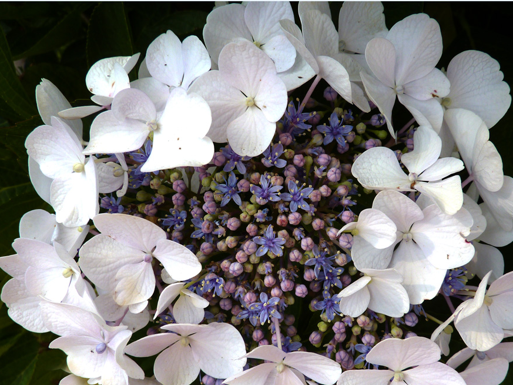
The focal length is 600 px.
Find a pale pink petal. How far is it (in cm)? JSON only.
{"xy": [478, 86], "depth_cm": 21.0}
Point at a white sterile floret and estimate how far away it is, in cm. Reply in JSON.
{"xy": [164, 127], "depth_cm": 18.3}
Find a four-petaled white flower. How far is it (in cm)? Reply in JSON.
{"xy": [402, 382], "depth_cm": 20.2}
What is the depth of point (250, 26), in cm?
20.0
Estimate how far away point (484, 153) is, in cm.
18.9
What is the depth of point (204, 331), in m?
0.190
